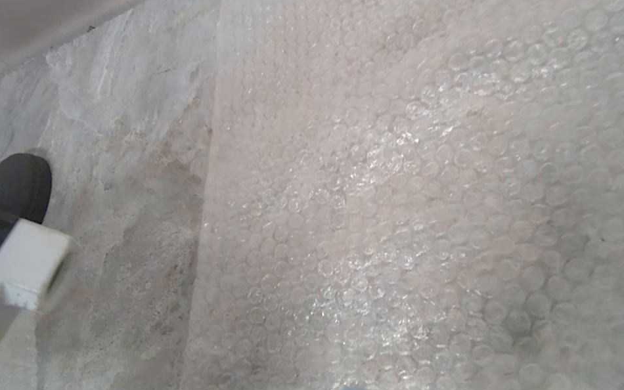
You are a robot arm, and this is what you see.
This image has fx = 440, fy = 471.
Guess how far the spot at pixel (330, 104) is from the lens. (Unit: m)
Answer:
0.288 m
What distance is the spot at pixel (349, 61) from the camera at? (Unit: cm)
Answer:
29.0 cm
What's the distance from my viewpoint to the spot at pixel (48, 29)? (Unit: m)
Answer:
0.612 m
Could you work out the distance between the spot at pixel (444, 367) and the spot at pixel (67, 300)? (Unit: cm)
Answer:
31.6 cm
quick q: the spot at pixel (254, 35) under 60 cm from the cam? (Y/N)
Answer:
Y
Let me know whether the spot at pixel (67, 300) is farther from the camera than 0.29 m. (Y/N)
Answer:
Y
